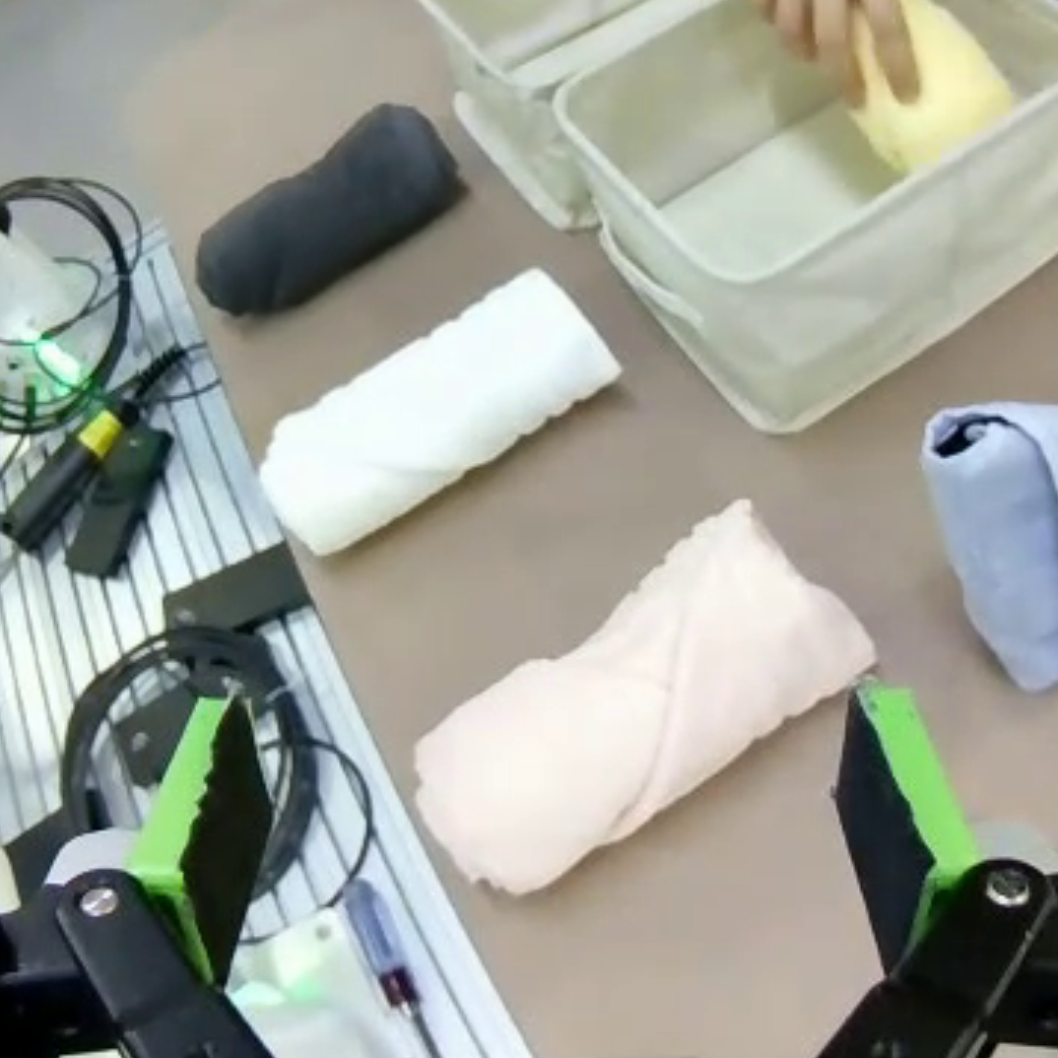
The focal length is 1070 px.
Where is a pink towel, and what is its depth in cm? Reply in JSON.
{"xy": [651, 687], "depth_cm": 47.1}
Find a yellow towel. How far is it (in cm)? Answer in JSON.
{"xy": [932, 96], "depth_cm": 56.5}
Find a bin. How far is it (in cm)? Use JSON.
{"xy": [858, 258], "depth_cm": 52.4}
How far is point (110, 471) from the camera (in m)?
0.946
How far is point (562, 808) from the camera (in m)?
0.461
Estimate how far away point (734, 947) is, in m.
0.468
